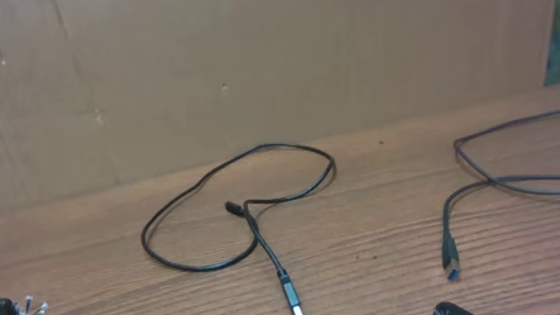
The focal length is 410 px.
What's the as-the-crow-flies distance from point <221, 105> to point <379, 257> (cm)? No need to be exact. Use a full sentence.
Answer: Measured point to point, point <221, 105> and point <379, 257> are 33 centimeters apart.
Determine whether point <345, 199> or point <75, 123> is closer to the camera. Use a full sentence.
Answer: Between point <345, 199> and point <75, 123>, the one closer to the camera is point <345, 199>.
Checking: how far is point <87, 24> from my camera right now (cm)? No need to be exact. Use a full sentence.
Answer: The distance between the lens and point <87, 24> is 53 centimeters.
How far away does point <262, 90> sit from the point where this was shot (cm)? No need to be exact. Use a full sentence.
Answer: Seen from the camera, point <262, 90> lies at a depth of 61 centimeters.
What's the z-distance of point <379, 257> from the camera (cm)? No need to be exact. Use a full sentence.
Answer: The distance from the camera to point <379, 257> is 38 centimeters.
What margin of depth does point <221, 105> have over point <539, 151> (cm)? No need to be exact. Use a full sentence.
Answer: How much farther point <221, 105> is than point <539, 151> from the camera: 11 centimeters.
